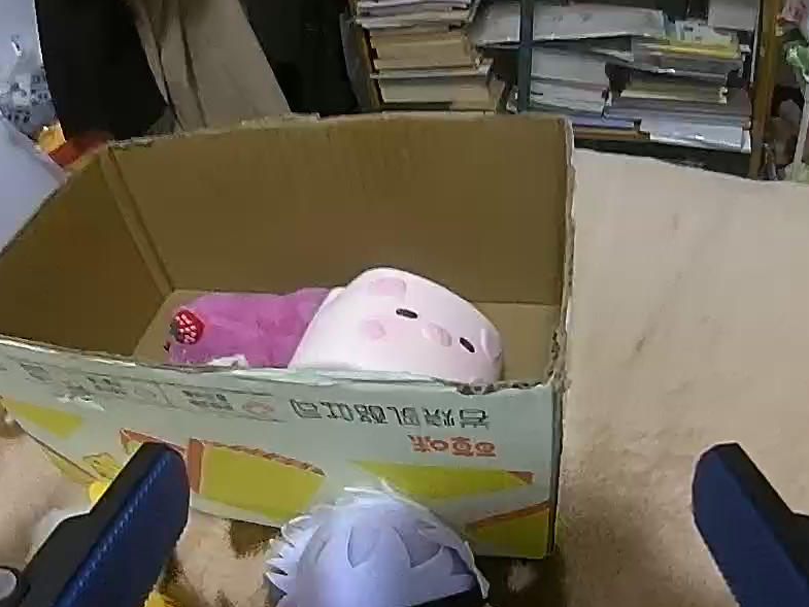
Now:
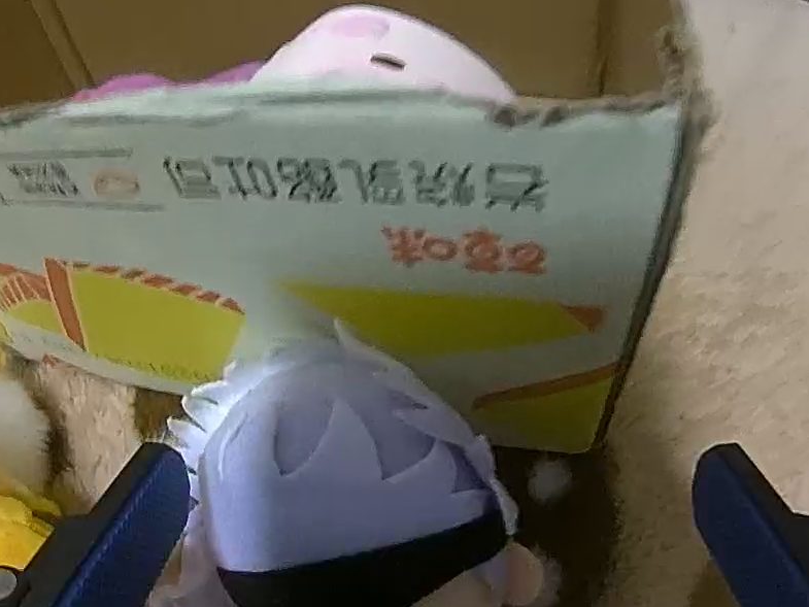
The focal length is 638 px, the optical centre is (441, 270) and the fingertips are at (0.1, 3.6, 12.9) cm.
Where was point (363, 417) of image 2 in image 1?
[399, 533]
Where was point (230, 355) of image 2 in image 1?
[313, 499]
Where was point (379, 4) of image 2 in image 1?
[399, 265]
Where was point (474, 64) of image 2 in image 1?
[462, 304]
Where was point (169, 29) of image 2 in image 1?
[238, 247]
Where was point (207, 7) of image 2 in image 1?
[263, 235]
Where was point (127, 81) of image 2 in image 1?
[221, 311]
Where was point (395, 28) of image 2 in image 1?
[409, 286]
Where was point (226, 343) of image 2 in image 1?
[310, 493]
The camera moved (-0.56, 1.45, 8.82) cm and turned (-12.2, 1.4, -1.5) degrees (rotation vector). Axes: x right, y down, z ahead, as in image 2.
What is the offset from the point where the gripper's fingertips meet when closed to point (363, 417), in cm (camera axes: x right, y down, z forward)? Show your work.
In image 1: (399, 533)
Lens distortion: too large to triangulate
Estimated depth ≈ 10.8 cm
Right of the camera = (x − centre x) × depth / focal length = (363 − 441) × 10.8 / 638 = -1.3 cm
Down from the camera = (y − centre y) × depth / focal length = (417 − 270) × 10.8 / 638 = 2.5 cm
From the fingertips = (right, down, depth) − fingertips = (-1.3, 2.5, 10.8) − (0.1, 3.6, 12.9) = (-1.4, -1.1, -2.1) cm
If I closed now, would that point be between the fingertips? maybe
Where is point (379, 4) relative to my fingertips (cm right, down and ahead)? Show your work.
In image 1: (399, 265)
Lens distortion: too large to triangulate
Estimated depth ≈ 21.2 cm
Right of the camera ≈ -2.2 cm
Down from the camera ≈ -9.4 cm
From the fingertips = (right, down, depth) − fingertips = (-2.2, -9.4, 21.2) − (0.1, 3.6, 12.9) = (-2.3, -13.0, 8.3) cm
If I closed now, would that point be between the fingertips? no
